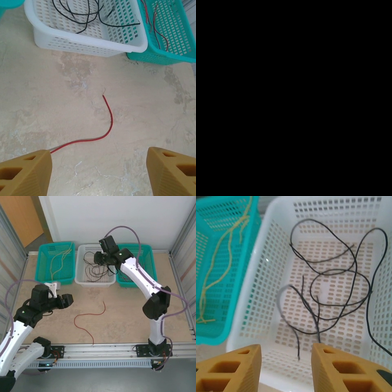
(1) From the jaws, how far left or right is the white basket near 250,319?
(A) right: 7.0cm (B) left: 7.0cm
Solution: (B) left: 7.0cm
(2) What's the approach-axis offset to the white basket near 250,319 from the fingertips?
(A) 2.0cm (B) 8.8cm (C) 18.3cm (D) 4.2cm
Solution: (C) 18.3cm
